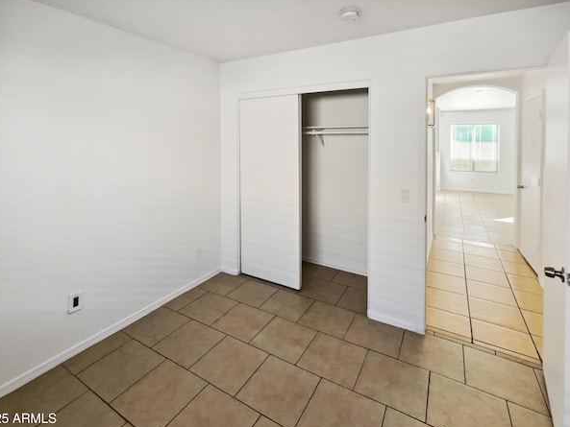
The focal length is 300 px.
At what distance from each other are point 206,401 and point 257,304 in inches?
45.3

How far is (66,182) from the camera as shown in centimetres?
210

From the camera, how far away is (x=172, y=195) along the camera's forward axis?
2.89 m

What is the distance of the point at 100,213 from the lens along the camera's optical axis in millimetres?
2316

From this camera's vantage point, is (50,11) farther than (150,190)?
No

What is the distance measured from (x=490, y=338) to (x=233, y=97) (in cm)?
325

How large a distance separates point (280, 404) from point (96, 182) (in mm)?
1992

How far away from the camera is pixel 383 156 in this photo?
2480mm

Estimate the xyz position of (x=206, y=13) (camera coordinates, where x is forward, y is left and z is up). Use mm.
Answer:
(2061, 542, 1375)

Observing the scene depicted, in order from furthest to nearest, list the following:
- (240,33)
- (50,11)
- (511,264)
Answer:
1. (511,264)
2. (240,33)
3. (50,11)

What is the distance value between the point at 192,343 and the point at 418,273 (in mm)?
1853

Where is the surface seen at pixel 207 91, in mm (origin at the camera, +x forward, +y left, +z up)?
(3173, 821, 1288)

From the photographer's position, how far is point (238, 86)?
3206 mm

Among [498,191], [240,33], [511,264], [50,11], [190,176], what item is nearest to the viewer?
[50,11]

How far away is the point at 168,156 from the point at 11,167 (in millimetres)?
1170

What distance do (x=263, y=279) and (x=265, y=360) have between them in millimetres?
1312

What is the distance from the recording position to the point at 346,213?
143 inches

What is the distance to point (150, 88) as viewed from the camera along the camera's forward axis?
2594 millimetres

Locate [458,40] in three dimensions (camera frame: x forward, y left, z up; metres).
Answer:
(2.12, -1.23, 1.23)

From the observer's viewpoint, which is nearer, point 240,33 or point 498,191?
point 240,33

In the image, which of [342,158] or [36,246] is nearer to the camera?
[36,246]

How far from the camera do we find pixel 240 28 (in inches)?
90.8

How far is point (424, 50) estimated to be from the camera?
88.1 inches
